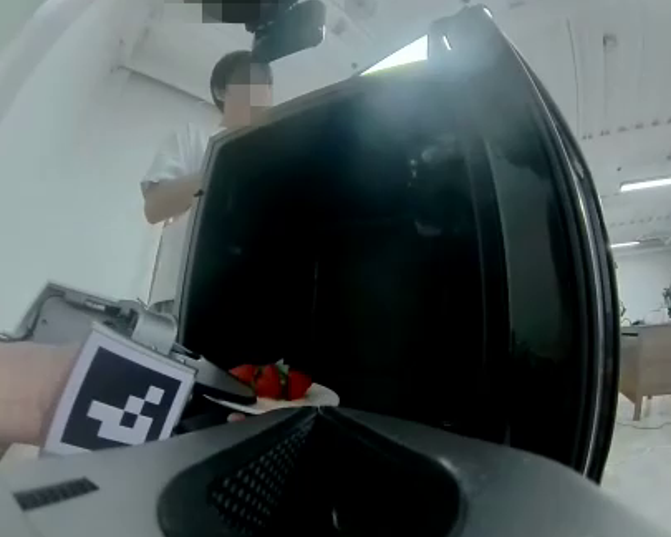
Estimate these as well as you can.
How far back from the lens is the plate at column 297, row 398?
0.255m
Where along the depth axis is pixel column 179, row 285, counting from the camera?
0.296m
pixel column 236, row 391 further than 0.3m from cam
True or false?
false
